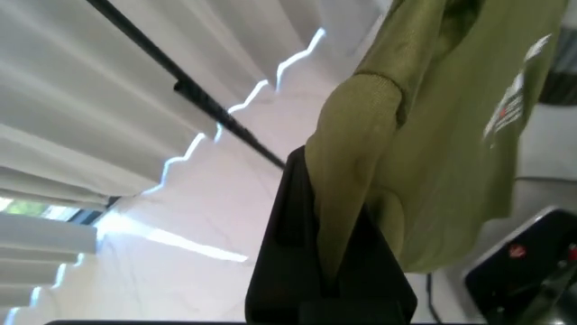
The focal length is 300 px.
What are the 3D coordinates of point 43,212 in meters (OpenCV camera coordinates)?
(-1.246, 0.247, 1.463)

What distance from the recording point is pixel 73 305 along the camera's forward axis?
153.0 centimetres

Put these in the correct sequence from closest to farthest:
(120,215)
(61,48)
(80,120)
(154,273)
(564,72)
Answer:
(564,72)
(61,48)
(80,120)
(154,273)
(120,215)

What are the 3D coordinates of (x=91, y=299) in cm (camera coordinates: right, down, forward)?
(-102.0, 70.1, 149.1)

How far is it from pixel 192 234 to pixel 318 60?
103.9cm

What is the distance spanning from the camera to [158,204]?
153.7cm

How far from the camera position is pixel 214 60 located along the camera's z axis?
1296 mm

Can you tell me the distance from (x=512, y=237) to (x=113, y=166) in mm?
1523

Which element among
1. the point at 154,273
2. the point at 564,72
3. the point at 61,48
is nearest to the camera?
the point at 564,72

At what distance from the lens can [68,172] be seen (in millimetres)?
1322

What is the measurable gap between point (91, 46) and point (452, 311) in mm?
1354

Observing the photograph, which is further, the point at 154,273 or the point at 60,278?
the point at 60,278

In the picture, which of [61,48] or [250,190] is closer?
[61,48]

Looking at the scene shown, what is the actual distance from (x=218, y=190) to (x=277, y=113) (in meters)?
0.467

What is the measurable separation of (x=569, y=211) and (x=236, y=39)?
47.83 inches

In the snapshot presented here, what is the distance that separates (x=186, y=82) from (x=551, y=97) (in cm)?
107.5

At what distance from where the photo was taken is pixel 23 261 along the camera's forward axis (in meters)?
1.467

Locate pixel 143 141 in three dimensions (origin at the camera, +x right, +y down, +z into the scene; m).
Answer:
(-0.693, -0.110, 1.396)

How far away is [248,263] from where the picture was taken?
3.907ft

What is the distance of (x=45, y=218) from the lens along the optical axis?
57.23 inches

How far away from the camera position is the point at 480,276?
2.156 feet

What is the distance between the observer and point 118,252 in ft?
5.027

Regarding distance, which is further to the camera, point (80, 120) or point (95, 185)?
point (95, 185)
